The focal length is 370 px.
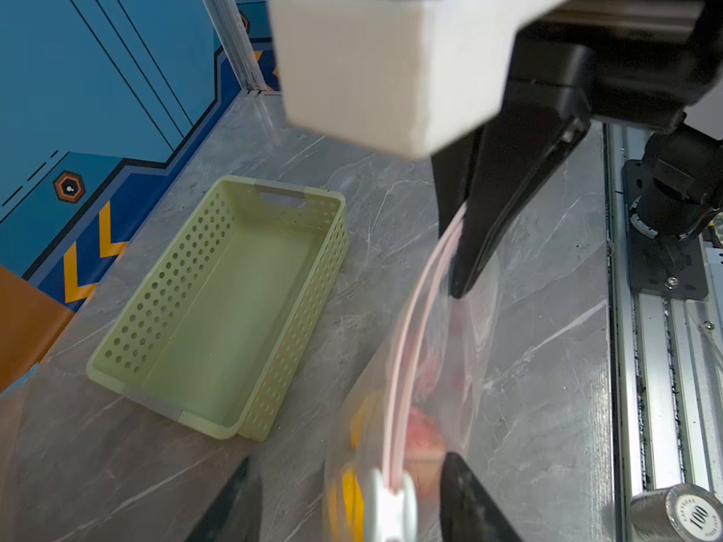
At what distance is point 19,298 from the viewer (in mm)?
516

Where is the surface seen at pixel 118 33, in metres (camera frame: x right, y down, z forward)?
(-0.392, -0.359, 0.586)

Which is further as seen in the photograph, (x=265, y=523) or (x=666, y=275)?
(x=666, y=275)

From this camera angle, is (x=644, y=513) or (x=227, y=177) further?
(x=227, y=177)

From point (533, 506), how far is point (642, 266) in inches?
11.20

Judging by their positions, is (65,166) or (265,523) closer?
(265,523)

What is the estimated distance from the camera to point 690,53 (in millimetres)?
94

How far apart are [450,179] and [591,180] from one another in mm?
501

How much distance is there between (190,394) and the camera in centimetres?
45.6

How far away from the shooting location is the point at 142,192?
674 mm

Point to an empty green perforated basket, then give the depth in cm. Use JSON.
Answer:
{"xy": [225, 305], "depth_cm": 51.8}

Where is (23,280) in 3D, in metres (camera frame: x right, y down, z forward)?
(-0.477, 0.012, 0.518)

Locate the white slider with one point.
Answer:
(389, 512)

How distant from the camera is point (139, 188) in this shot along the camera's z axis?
26.24 inches

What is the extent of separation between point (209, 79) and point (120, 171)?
278 millimetres

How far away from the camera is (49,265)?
546mm

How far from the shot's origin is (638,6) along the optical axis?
94mm

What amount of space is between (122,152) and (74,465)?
17.70 inches

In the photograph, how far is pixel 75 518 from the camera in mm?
406
